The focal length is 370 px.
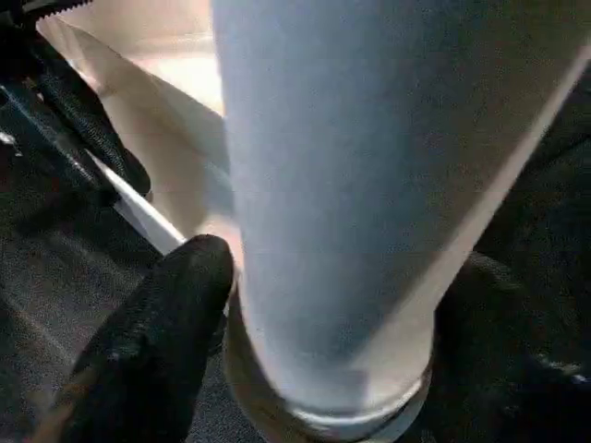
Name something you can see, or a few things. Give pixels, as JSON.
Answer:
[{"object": "leg", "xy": [350, 185]}]

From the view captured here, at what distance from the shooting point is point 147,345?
65 mm

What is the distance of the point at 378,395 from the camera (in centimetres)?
7.7

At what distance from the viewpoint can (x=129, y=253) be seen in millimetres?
206

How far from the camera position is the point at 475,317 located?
72 mm

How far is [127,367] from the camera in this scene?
0.061m

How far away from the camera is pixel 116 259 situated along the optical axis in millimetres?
203
